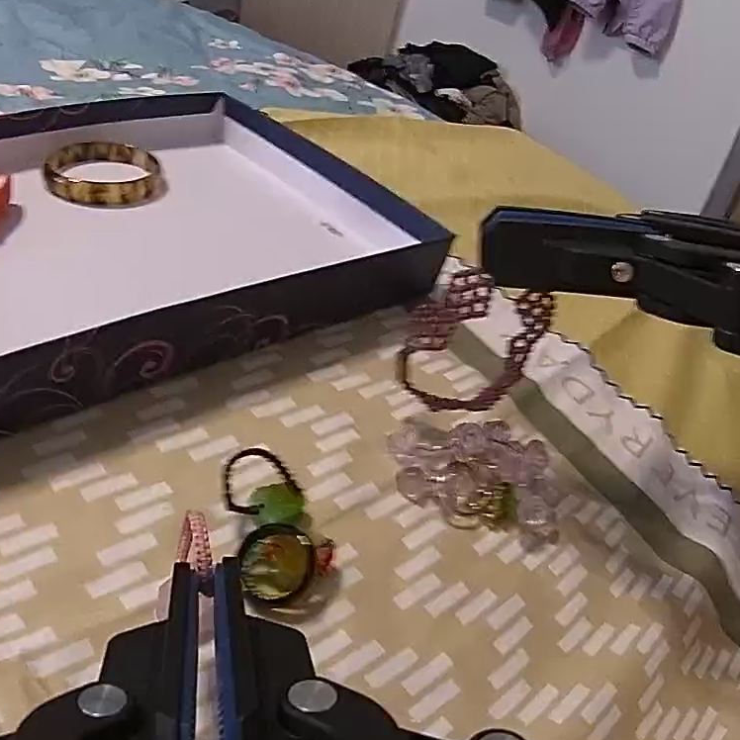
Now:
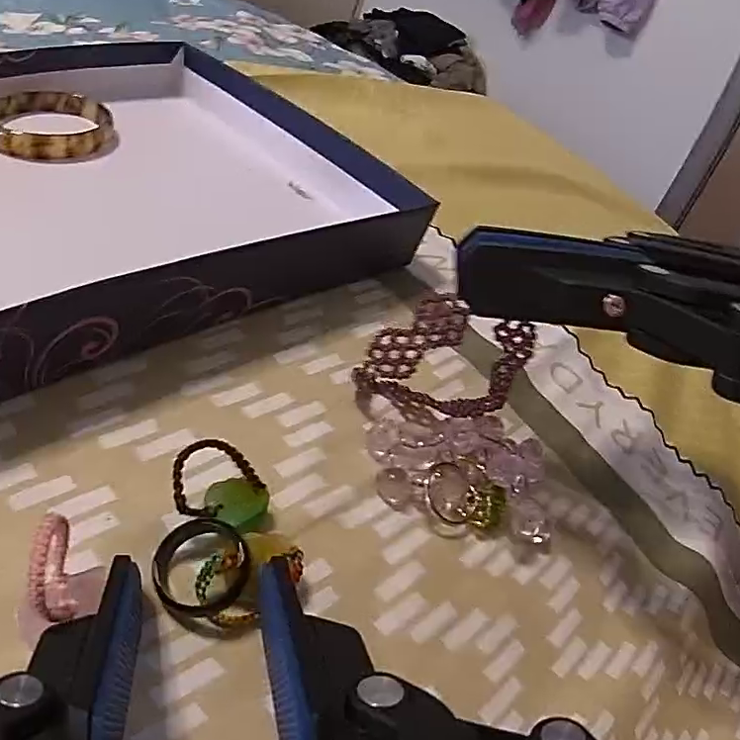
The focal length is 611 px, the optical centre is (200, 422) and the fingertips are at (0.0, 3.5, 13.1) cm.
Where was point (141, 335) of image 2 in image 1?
[193, 357]
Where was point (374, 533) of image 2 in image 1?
[395, 523]
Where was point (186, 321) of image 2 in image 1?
[231, 344]
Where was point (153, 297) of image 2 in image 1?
[203, 323]
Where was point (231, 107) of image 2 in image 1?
[268, 152]
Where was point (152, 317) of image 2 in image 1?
[202, 340]
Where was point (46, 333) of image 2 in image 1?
[112, 354]
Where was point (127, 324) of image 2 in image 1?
[180, 347]
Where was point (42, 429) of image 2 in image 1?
[108, 436]
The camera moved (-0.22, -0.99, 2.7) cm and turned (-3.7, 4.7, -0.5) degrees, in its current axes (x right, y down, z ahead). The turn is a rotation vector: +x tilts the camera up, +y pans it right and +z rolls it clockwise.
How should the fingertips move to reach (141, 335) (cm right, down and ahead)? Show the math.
Same point in image 1: (193, 357)
Lens distortion: small
With the camera's turn undone = (193, 357) rotated by (3.7, -4.7, 0.5) degrees = (143, 316)
Parallax in y = 316 - 335 = -19 px
Pixels from centre = 316 - 422 = -106 px
Depth = (focal length × move down - pixels from centre × move ahead) / parallax = (611 × (-0.99) - (-106) × 2.7) / (-19) = (-604.89 - (-286.2)) / (-19) = -318.69 / (-19) = 16.8 cm
Right of the camera = (x - centre x) × depth / focal length = (141 - 200) × 16.8 / 611 = -1.6 cm
Down from the camera = (y - centre y) × depth / focal length = (335 - 422) × 16.8 / 611 = -2.4 cm
From the fingertips = (right, down, depth) - fingertips = (-1.6, -2.4, 16.8) - (0.0, 3.5, 13.1) = (-1.6, -5.9, 3.7) cm
Is that point where the fingertips would close? no
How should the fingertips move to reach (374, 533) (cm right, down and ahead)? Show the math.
Same point in image 1: (395, 523)
Lens distortion: small
With the camera's turn undone = (395, 523) rotated by (3.7, -4.7, 0.5) degrees = (339, 482)
Parallax in y = 482 - 533 = -51 px
Pixels from centre = 482 - 422 = 60 px
Depth = (focal length × move down - pixels from centre × move ahead) / parallax = (611 × (-0.99) - 60 × 2.7) / (-51) = (-604.89 - 162) / (-51) = -766.89 / (-51) = 15.0 cm
Right of the camera ≈ 4.5 cm
Down from the camera ≈ 2.8 cm
From the fingertips = (right, down, depth) - fingertips = (4.5, 2.8, 15.0) - (0.0, 3.5, 13.1) = (4.5, -0.7, 1.9) cm
Is that point where the fingertips would close? no
